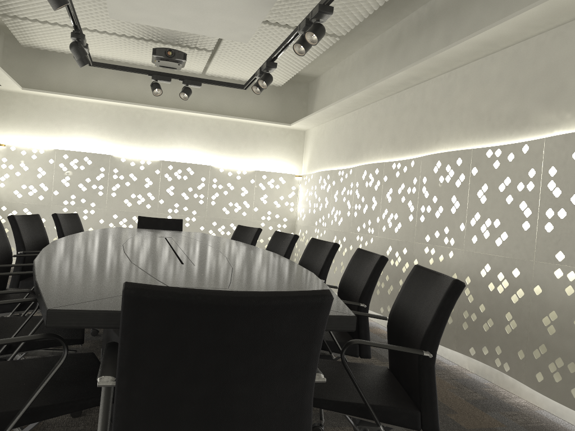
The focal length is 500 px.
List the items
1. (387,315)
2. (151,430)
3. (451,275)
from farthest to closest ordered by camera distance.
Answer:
(387,315) > (451,275) > (151,430)

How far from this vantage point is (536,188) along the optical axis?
2643mm

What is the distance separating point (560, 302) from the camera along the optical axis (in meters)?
2.45

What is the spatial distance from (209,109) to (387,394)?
5.39 metres

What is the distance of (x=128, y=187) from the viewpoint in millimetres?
5993

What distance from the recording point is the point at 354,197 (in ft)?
16.0

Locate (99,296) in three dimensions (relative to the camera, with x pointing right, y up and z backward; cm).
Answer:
(-48, -20, -126)

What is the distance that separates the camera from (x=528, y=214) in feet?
9.11

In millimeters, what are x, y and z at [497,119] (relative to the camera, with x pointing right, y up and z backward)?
(1299, 597, -3085)

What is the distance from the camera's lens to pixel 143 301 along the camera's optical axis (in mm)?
906

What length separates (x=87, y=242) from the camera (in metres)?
2.65

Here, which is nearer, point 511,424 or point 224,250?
point 511,424

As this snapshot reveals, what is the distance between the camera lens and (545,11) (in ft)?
8.22

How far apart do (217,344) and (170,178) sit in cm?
553

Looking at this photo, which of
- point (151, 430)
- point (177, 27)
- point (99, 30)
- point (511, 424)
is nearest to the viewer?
point (151, 430)

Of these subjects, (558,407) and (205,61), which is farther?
(205,61)

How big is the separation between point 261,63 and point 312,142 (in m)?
1.39

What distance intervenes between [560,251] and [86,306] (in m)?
2.26

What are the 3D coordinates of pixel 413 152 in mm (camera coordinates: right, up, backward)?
(1013, 510, -4019)

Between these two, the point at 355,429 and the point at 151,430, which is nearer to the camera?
the point at 151,430

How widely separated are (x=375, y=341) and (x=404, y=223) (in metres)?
0.93

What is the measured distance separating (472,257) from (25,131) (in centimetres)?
514

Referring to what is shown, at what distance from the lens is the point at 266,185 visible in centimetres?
647
